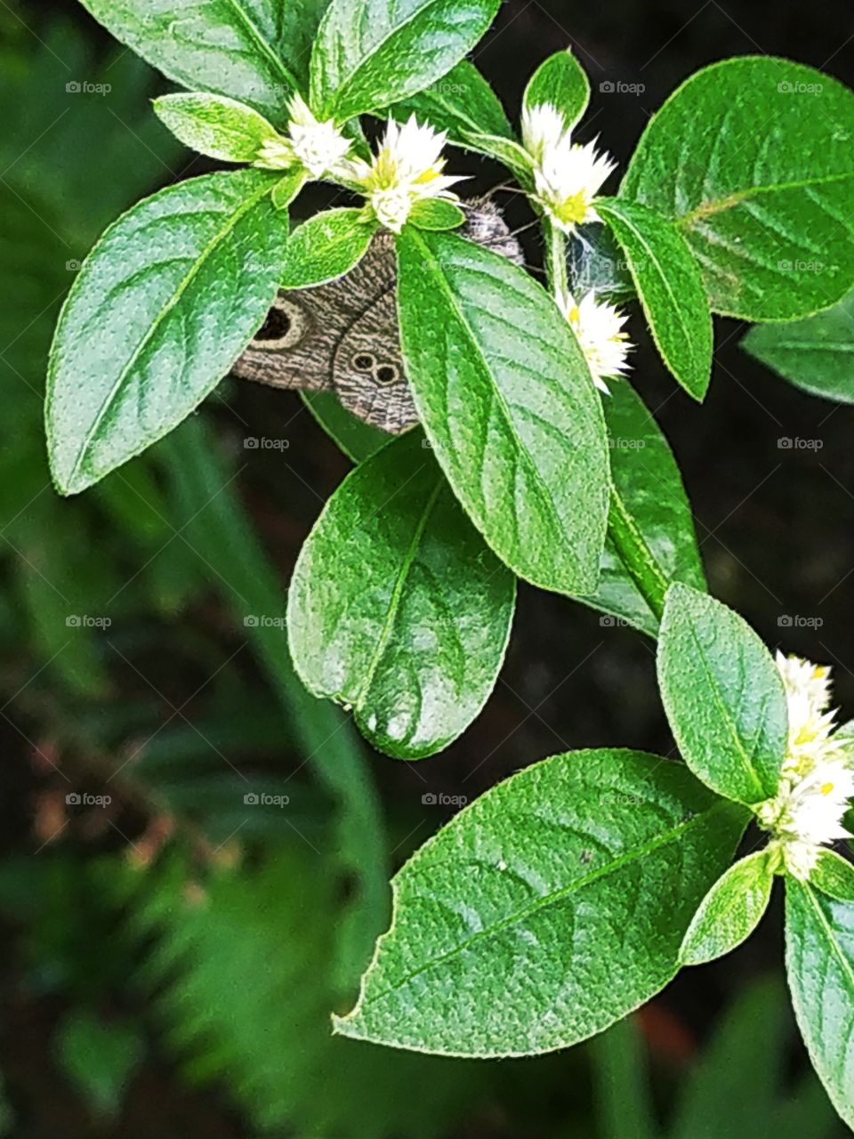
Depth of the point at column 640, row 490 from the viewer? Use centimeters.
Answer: 20 cm
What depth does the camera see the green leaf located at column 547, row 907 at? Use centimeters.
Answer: 17 cm
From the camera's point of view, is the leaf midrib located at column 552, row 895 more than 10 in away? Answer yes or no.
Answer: no
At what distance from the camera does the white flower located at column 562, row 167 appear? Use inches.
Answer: 7 in
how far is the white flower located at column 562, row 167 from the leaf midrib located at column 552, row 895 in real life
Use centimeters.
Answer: 6 cm
